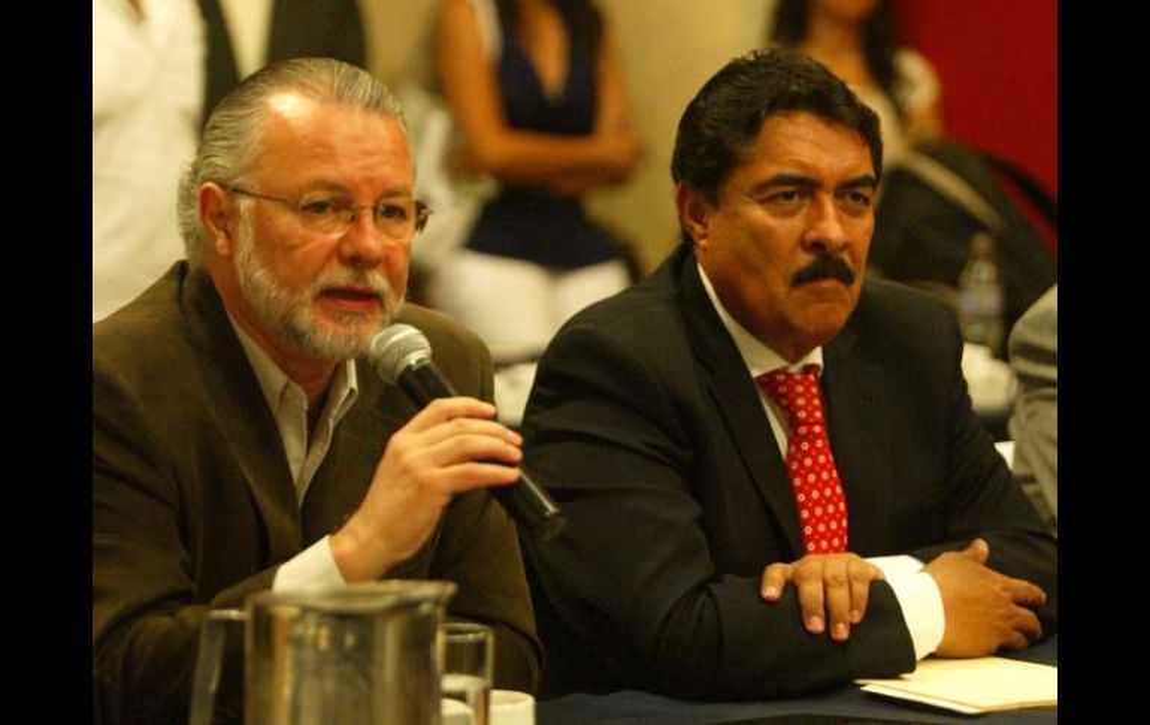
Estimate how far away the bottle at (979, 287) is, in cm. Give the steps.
Endpoints: (980, 232), (983, 348)
True size ≈ 31.1 cm
Size in pixels = √((983 − 980)² + (348 − 232)²) = 116 px
Focal length ≈ 3410 px
Depth = focal length × true size / size in pixels = 3410 × 31.1 / 116 = 914.2 cm
